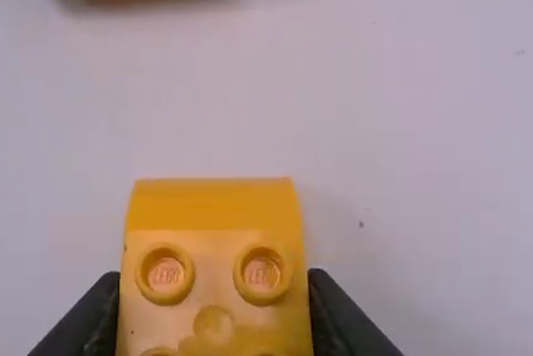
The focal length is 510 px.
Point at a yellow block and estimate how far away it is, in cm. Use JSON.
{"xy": [213, 320], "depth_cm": 8.1}
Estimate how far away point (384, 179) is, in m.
0.115
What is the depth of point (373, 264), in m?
0.106
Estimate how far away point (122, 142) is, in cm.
12.2
